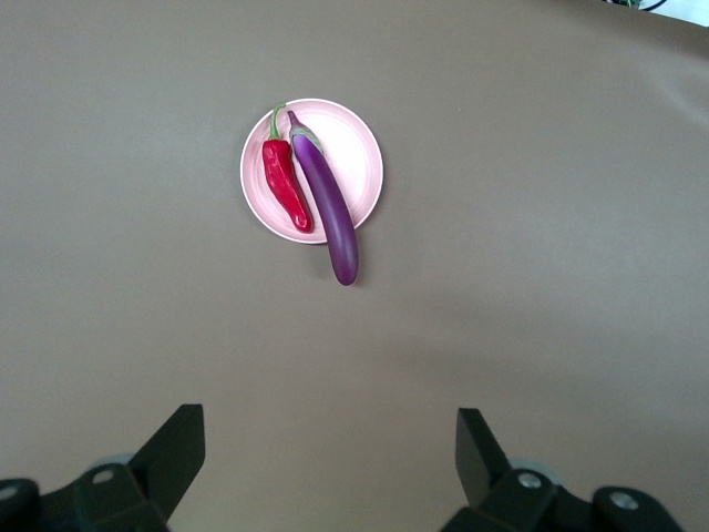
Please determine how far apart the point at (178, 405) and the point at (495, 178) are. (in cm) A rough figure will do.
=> 59 cm
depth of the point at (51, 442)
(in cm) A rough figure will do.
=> 66 cm
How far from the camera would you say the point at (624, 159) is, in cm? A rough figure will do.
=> 63 cm
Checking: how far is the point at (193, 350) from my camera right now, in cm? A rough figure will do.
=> 65 cm
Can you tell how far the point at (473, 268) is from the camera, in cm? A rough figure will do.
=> 64 cm
